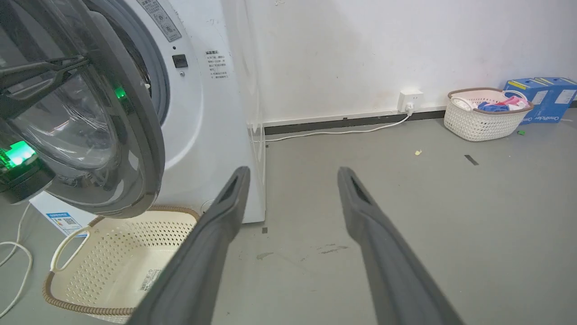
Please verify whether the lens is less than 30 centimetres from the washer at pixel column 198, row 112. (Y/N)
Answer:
N.
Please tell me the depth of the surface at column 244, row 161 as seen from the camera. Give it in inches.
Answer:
20.4 inches.
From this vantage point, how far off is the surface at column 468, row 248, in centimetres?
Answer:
57.3 centimetres.
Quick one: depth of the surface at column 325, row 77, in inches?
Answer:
37.8 inches.
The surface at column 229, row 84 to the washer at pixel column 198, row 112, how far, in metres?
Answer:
0.098 metres.
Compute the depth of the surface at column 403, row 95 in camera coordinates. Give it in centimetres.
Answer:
102.5 centimetres.
